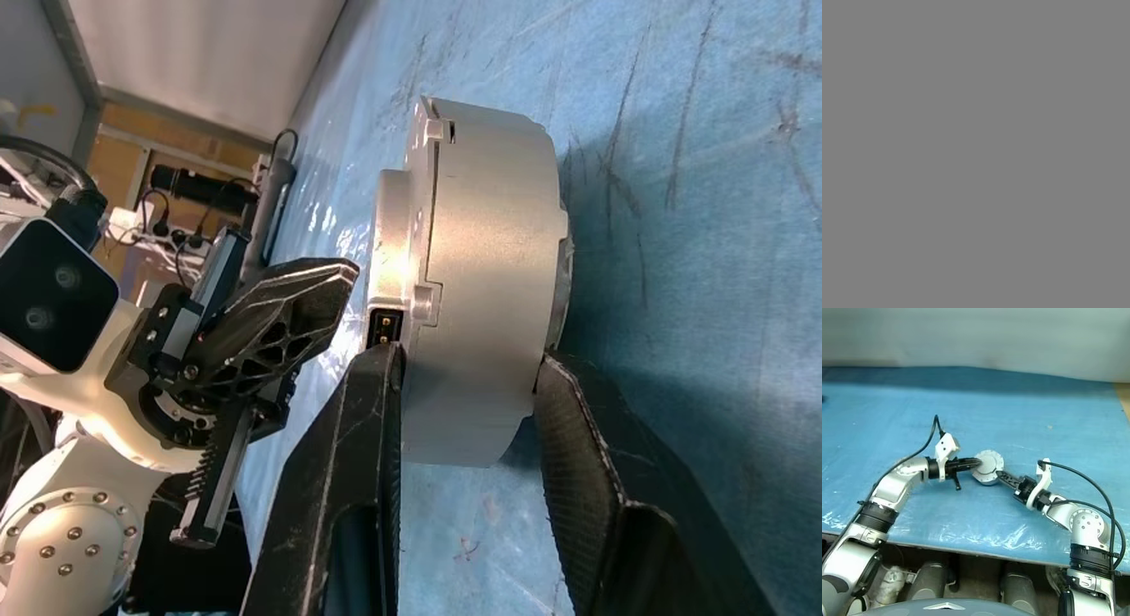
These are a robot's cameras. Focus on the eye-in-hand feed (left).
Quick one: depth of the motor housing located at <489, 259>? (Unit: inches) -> 3.6 in
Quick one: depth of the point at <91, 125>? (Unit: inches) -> 40.7 in
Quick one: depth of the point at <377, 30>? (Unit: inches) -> 17.6 in
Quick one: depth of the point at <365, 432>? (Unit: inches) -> 2.7 in
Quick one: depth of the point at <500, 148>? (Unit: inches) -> 3.9 in
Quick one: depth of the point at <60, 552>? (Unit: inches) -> 8.5 in
